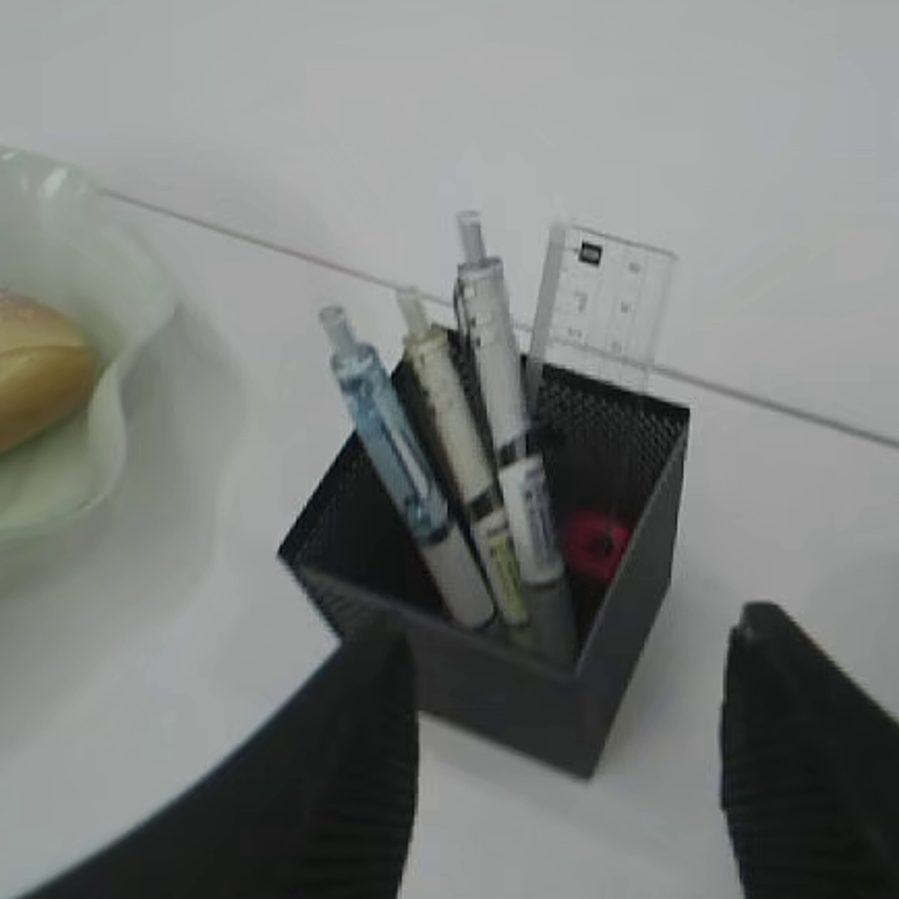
Input: Report fingertip-to-bread range. Give it in m.
Output: 0.278
Input: Forward distance along the gripper's pointing direction, fingertips to the pen holder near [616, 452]? Give it in m.
Output: 0.133
Input: Does the extended centerline of the gripper come within 0.03 metres of the pen holder? Return a boolean.
Output: False
